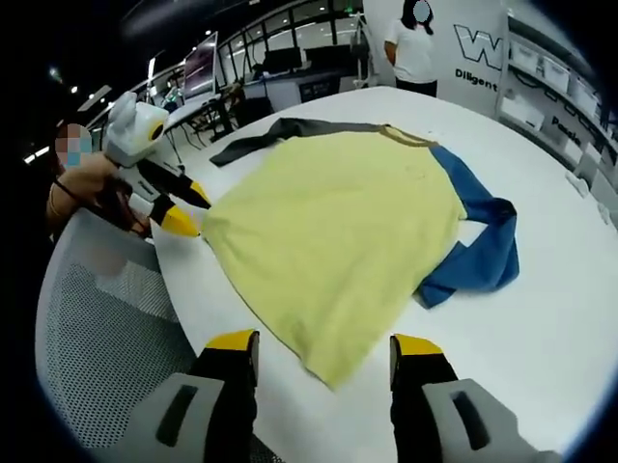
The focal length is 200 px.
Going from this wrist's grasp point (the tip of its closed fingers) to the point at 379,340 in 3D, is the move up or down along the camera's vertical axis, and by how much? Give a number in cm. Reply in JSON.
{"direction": "down", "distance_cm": 2.5}

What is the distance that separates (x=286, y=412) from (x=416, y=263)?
18.1cm

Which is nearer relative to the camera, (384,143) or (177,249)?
(177,249)

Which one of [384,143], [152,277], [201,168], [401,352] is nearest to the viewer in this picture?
[401,352]

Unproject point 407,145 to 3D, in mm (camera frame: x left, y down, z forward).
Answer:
(-169, -189, 341)

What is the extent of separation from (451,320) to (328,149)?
0.333m

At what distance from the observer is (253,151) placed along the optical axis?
0.397m

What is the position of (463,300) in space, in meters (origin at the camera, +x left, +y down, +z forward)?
(-0.139, 0.057, 0.157)

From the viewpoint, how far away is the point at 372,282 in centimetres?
18.1

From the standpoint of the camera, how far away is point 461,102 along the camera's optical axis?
5.029 ft

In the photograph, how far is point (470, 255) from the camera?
17.7cm

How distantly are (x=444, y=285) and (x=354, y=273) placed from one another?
88mm

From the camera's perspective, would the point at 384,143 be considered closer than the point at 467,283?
No

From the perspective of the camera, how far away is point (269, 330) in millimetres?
166

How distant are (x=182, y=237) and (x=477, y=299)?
15.10 inches

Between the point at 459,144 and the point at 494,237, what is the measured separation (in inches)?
12.16

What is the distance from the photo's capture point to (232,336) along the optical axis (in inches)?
3.61

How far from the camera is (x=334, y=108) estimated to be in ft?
1.800

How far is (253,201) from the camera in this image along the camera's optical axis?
0.909 ft

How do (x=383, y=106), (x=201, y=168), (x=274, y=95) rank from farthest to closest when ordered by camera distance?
(x=274, y=95)
(x=383, y=106)
(x=201, y=168)

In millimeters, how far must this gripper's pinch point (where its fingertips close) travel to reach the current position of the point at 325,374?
50

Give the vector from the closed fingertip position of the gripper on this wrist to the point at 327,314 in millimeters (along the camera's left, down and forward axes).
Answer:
(5, 7, 40)

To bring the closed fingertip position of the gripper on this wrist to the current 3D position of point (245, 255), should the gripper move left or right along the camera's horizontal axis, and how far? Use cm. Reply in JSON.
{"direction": "left", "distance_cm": 9.5}

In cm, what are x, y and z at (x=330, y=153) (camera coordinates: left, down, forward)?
(-1.9, -15.5, 33.6)

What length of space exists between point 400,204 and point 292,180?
16.0 centimetres

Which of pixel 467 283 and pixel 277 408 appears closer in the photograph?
pixel 277 408

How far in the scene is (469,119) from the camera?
50.3cm
